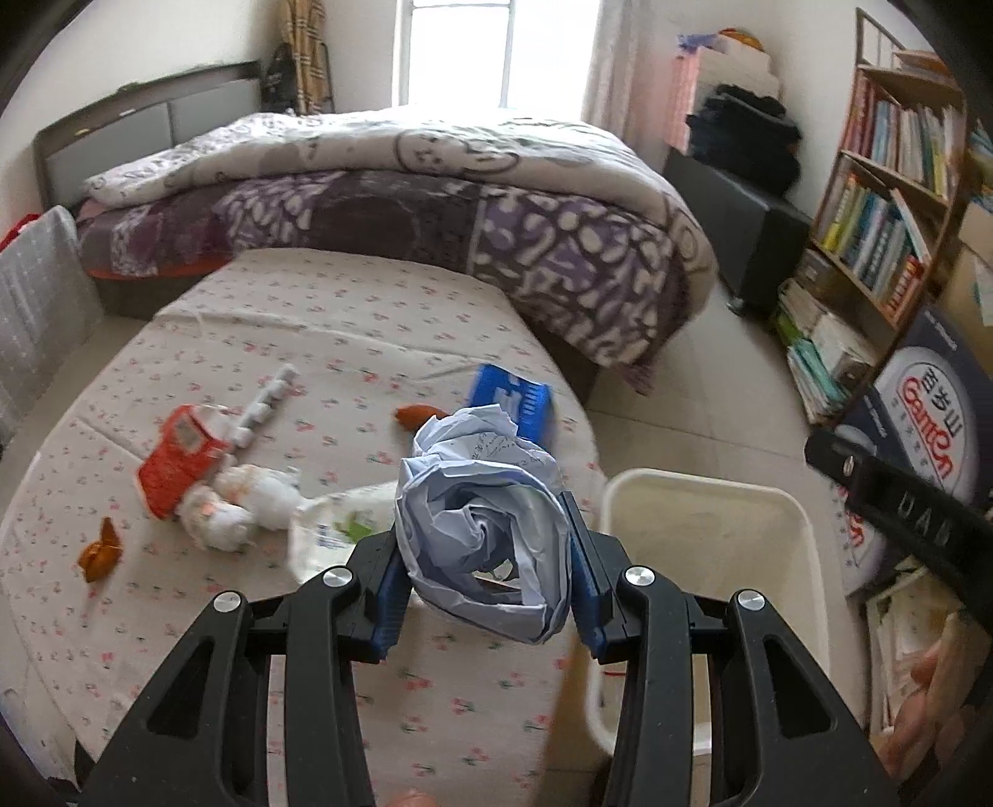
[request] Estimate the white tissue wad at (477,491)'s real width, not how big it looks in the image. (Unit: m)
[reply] I'd put it at 0.043 meters.
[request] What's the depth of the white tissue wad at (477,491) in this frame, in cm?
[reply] Estimated at 10.2 centimeters.
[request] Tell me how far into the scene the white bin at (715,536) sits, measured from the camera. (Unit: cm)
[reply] It's 32.2 centimeters away.
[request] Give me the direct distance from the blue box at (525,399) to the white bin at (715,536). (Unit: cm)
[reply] I'd say 24.6 centimeters.
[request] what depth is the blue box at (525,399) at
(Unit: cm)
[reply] Looks like 27.7 centimeters.
